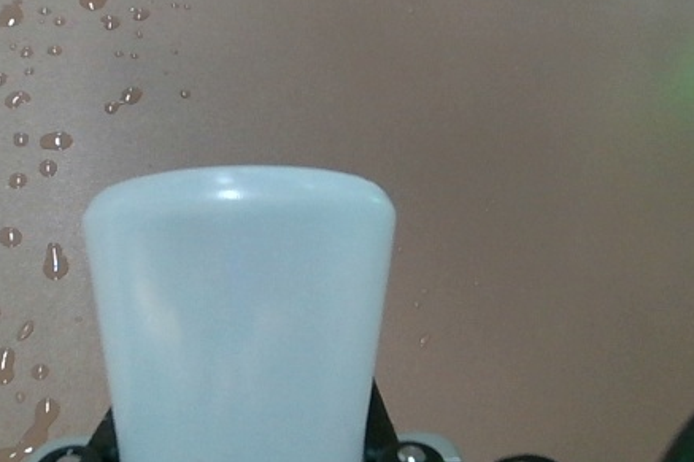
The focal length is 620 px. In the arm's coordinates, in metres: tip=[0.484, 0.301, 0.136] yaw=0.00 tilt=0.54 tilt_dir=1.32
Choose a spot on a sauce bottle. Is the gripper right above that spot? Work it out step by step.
Sauce bottle: at (239, 331)
Spot straight below the gripper: (252, 399)
Offset right in the picture ≈ -0.008 m
Offset up in the picture ≈ 0.009 m
Picture right, in the arm's axes = (cos(yaw), sin(yaw)) = (cos(0.00), sin(0.00)) = (1.000, 0.000)
Picture up, in the arm's axes = (-sin(yaw), cos(yaw)) = (0.000, 1.000)
Move = offset right × picture right + offset up × picture up = -0.008 × (1.000, 0.000) + 0.009 × (0.000, 1.000) = (-0.008, 0.009) m
Target = tip + move = (0.484, 0.301) + (-0.008, 0.009) = (0.476, 0.310) m
Distance to move = √((-0.008)² + 0.009²) = 0.012 m
Lined up (within 0.02 m)? 0.012 < 0.02, so yes
